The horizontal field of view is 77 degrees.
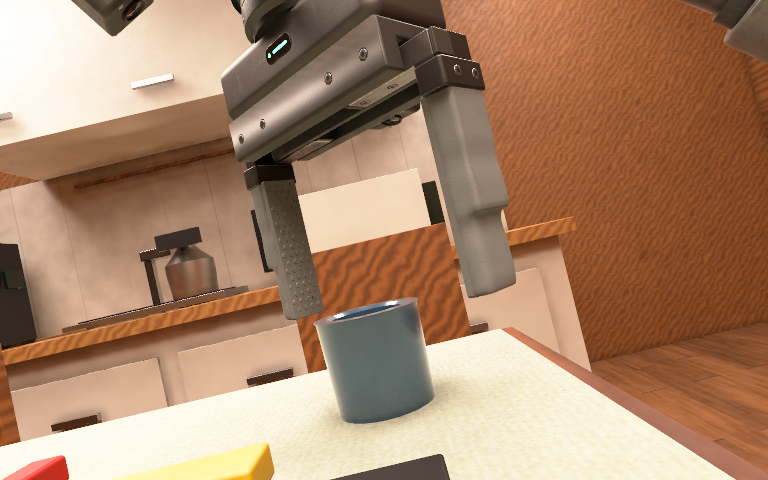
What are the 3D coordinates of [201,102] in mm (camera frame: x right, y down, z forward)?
(-886, -667, 2345)

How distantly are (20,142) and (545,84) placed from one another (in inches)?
112.98

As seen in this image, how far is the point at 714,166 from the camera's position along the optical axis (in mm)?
2974

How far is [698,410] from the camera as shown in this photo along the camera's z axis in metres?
1.999

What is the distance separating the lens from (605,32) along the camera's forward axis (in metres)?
3.007

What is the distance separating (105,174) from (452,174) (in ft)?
10.793

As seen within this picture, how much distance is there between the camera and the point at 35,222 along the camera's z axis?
9.645 feet

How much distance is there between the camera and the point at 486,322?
2.047 meters

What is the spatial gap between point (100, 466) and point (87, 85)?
2.371 m

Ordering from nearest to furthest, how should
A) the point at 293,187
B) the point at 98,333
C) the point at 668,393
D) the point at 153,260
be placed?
the point at 293,187, the point at 98,333, the point at 668,393, the point at 153,260

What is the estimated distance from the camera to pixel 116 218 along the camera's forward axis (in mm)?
2937

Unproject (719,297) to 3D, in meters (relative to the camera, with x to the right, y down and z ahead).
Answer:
(2.047, 0.351, 2.947)

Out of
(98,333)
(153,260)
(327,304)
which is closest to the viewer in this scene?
(327,304)

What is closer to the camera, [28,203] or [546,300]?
[546,300]

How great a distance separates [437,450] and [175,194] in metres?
2.957

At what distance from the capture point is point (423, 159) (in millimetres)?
2937

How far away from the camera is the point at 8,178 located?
3000 millimetres

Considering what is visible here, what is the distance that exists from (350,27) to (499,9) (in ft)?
10.603

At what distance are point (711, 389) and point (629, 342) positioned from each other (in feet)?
2.537

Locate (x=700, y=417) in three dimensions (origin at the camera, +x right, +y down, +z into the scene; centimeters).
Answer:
(126.8, 71.1, 193.6)

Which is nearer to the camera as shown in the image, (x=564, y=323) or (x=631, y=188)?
(x=564, y=323)

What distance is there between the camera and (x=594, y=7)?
3012mm

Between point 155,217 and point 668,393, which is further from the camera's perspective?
point 155,217
